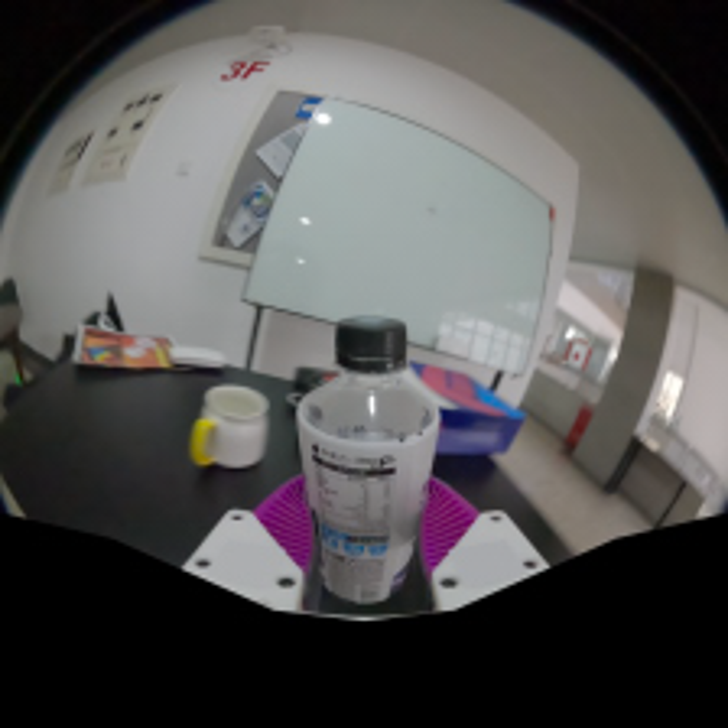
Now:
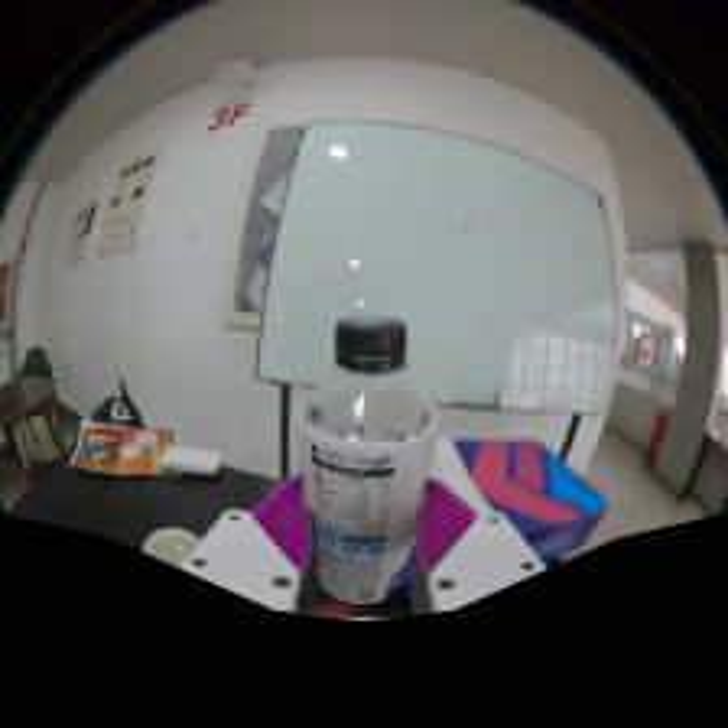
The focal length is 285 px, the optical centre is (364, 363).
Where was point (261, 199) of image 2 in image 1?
[257, 150]
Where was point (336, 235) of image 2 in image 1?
[330, 194]
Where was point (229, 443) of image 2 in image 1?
hidden
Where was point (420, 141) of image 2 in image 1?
[413, 135]
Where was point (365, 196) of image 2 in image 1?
[359, 169]
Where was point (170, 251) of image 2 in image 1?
[158, 184]
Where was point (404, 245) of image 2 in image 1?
[382, 213]
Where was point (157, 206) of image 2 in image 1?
[155, 140]
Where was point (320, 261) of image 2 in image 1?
[313, 212]
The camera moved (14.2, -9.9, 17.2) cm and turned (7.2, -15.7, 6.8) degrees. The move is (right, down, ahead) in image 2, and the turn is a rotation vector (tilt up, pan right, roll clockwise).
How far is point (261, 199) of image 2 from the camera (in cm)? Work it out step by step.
In image 1: (257, 150)
Lens distortion: too large to triangulate
Depth ~ 106.4 cm
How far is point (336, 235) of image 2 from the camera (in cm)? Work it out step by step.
In image 1: (330, 194)
Lens distortion: too large to triangulate
Depth ~ 73.9 cm
